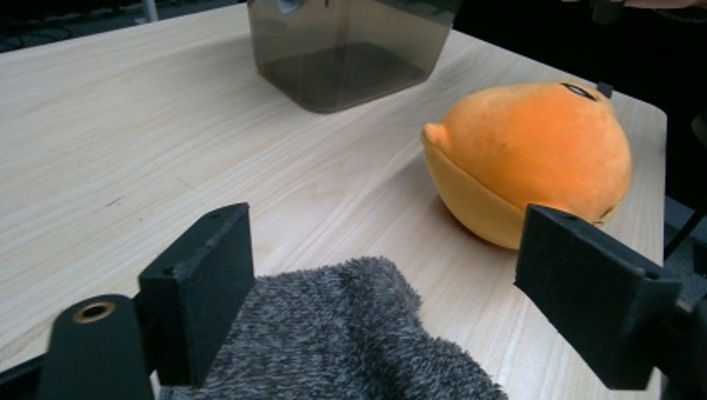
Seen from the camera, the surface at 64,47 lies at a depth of 38.3 cm.
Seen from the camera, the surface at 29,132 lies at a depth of 28.4 cm.
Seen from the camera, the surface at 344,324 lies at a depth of 19.4 cm.
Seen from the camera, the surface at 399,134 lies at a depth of 35.9 cm.
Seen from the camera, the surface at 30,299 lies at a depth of 19.3 cm.
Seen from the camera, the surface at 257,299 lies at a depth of 18.7 cm.
